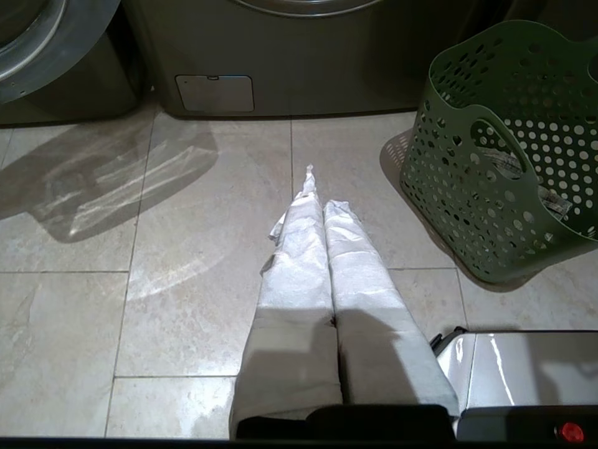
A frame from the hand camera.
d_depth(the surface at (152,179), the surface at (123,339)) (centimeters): 14.8
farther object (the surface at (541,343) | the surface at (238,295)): surface at (238,295)
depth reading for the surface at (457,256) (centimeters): 84.1
